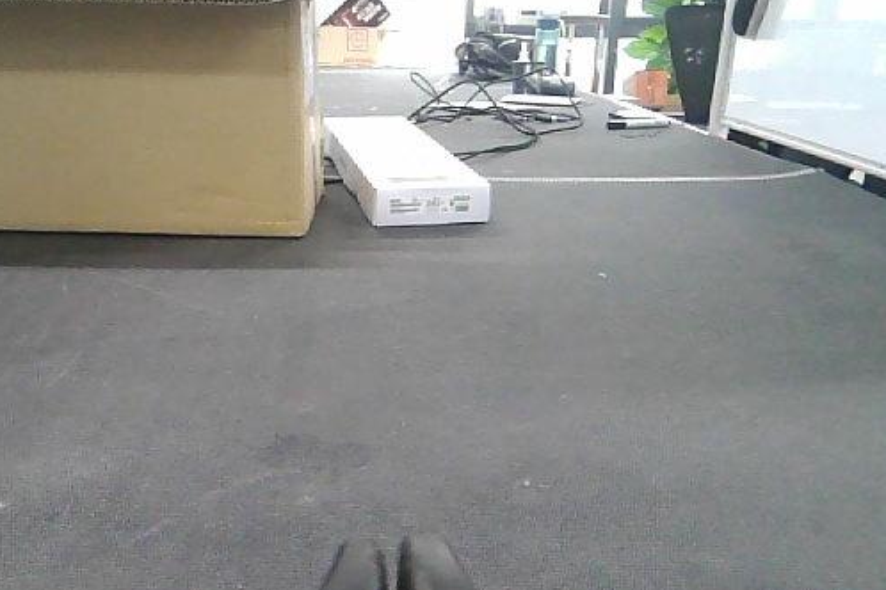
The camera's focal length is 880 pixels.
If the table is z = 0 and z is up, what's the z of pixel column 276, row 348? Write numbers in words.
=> zero millimetres
